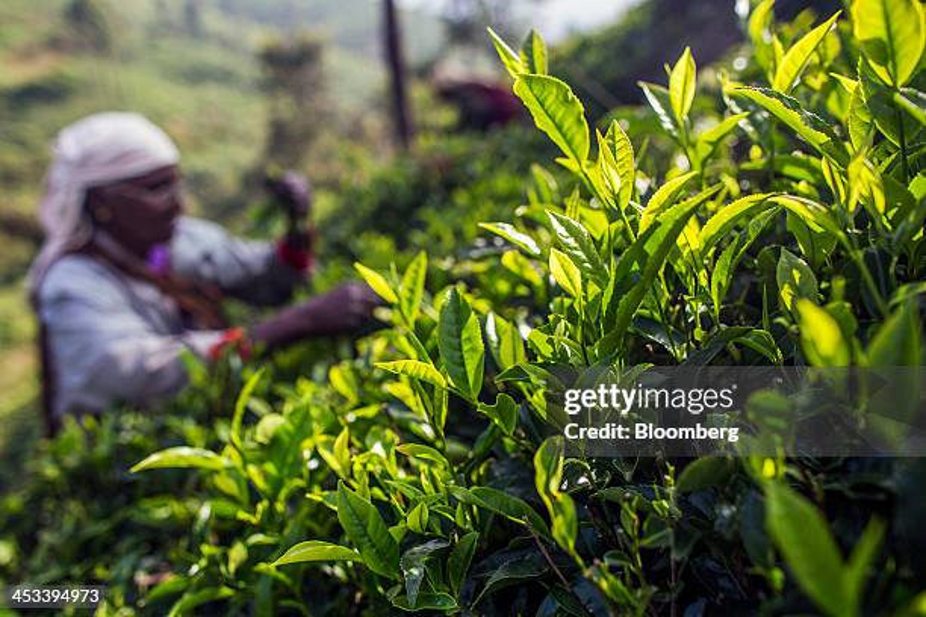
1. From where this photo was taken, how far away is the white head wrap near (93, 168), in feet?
Roughly 4.4 ft
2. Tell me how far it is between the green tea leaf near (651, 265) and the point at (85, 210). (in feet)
Roughly 3.8 ft
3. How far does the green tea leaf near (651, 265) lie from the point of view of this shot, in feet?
Roughly 1.5 ft
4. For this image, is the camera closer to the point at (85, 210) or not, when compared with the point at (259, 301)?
Yes
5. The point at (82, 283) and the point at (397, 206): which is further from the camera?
The point at (397, 206)
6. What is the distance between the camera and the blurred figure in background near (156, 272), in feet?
Roughly 4.6 ft
